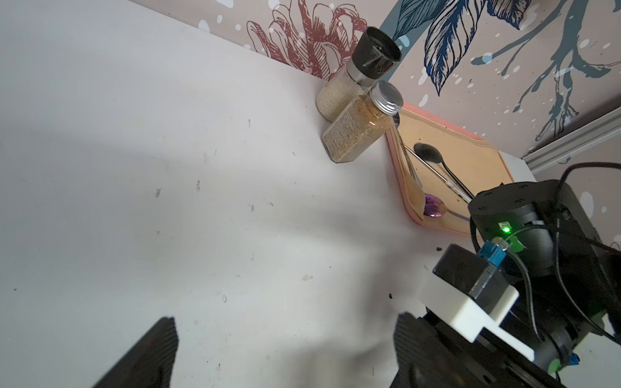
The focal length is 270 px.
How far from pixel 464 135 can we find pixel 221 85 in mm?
567

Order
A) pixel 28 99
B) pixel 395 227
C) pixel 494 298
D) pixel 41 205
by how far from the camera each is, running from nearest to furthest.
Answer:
pixel 494 298 → pixel 41 205 → pixel 28 99 → pixel 395 227

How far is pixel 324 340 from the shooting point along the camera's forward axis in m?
0.280

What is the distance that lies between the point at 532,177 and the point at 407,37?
0.550m

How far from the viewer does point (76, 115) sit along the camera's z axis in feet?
0.780

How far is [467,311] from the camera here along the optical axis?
16.3 centimetres

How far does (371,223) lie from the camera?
1.273 ft

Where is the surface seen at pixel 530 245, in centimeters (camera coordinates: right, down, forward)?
(16.1, 3.4, 22.1)

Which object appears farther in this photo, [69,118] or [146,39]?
[146,39]

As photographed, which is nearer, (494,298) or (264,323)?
(494,298)

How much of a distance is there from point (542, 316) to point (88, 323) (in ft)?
1.104

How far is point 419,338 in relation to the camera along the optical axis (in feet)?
0.283

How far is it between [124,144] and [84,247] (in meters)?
0.101

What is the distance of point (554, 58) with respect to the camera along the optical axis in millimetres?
599

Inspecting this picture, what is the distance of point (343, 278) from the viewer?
324mm

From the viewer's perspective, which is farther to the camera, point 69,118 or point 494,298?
point 69,118

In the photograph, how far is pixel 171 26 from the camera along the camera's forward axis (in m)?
0.352

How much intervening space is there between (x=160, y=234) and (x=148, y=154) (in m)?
0.082

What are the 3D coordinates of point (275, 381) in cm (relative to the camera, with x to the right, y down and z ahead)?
(-3.1, 15.0, 24.1)

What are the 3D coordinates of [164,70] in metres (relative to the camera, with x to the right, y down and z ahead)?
(-0.186, -0.147, 0.314)

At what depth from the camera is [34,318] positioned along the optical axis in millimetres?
173

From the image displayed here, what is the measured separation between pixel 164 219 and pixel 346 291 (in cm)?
20.8

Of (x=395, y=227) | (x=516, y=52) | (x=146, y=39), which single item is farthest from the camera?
(x=516, y=52)
